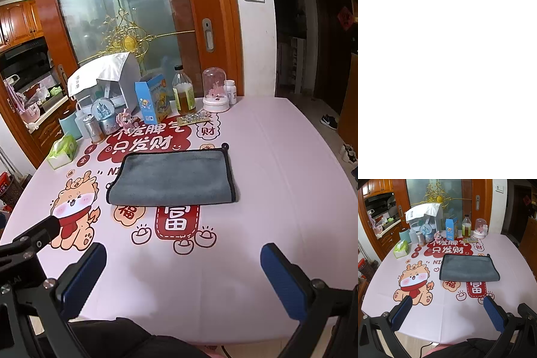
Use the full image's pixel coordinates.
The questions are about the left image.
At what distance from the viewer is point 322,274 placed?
0.23 meters

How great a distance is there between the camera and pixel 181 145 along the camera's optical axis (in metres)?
0.56

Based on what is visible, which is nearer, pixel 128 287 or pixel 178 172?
pixel 128 287

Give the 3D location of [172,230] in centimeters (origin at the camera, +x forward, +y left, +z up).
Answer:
(36.3, 1.3, -10.5)

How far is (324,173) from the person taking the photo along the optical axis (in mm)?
384

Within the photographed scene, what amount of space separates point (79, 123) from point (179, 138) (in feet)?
1.48

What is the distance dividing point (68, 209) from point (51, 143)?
4.695 ft

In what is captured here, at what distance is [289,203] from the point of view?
351 mm

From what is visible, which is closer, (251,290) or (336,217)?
(251,290)

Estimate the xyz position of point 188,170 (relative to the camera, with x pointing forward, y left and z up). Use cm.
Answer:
(45.8, -2.3, 2.0)

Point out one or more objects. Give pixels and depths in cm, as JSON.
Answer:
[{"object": "pink printed tablecloth", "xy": [287, 176], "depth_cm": 40.3}]

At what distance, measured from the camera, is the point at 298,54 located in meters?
2.01

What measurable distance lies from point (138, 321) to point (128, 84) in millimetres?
812

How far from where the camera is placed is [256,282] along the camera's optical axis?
0.848 feet

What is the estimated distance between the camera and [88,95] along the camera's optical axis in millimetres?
635

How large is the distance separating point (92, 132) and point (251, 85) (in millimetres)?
720

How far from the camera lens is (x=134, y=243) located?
35.6 centimetres

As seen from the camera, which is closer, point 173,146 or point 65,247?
point 65,247
